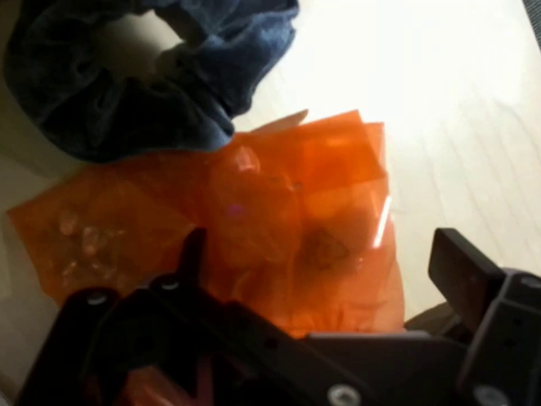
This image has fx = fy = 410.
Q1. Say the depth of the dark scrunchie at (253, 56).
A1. Somewhere near 13.9 cm.

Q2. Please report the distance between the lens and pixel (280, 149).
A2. It's roughly 17.1 cm from the lens.

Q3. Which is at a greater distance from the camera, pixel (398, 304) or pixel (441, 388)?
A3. I think pixel (398, 304).

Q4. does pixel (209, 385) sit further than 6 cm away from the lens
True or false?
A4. True

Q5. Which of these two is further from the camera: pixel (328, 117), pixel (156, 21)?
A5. It's pixel (328, 117).

